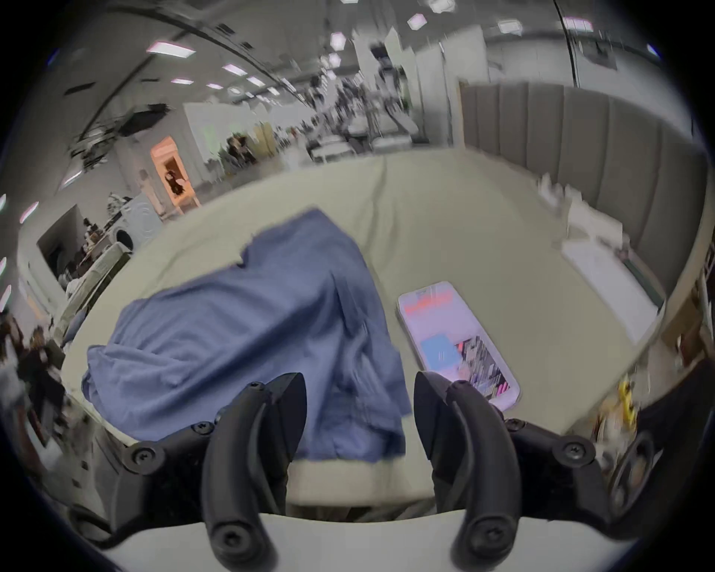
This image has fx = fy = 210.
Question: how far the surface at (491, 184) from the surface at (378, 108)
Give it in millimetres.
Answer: 3564 millimetres.

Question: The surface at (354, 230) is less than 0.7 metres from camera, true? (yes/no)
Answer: Yes.

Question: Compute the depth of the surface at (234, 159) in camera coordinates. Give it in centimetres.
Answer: 550.9 centimetres.

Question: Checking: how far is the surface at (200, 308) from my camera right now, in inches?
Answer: 10.3 inches.

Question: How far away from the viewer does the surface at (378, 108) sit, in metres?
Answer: 2.737 metres.

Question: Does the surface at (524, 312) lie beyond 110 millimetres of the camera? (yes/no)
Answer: Yes.

